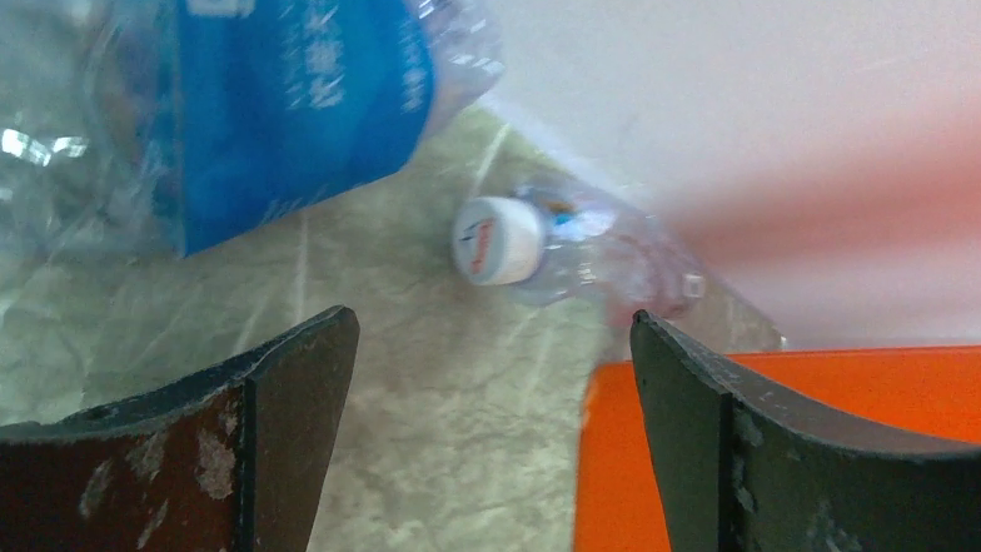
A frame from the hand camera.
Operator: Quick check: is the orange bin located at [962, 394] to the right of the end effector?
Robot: Yes.
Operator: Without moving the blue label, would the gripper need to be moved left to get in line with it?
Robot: Yes.
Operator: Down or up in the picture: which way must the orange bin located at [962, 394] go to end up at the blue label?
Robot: Up.
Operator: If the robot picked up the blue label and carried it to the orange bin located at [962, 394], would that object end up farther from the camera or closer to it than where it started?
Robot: Farther.
